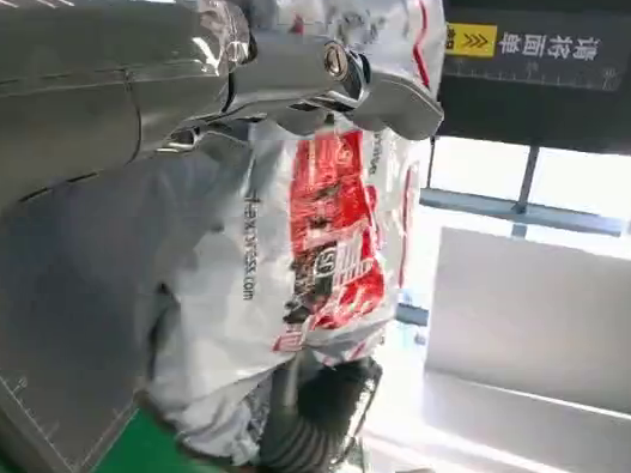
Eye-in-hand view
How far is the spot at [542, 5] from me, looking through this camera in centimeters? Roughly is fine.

31

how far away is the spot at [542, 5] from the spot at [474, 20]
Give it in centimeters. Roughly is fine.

4

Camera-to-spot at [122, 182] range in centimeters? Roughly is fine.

33

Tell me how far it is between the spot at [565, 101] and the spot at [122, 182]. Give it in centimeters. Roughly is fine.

29

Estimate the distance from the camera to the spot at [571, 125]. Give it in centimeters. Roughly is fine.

34

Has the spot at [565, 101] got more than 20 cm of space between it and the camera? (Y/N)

Y

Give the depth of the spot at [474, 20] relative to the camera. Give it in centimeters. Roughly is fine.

33

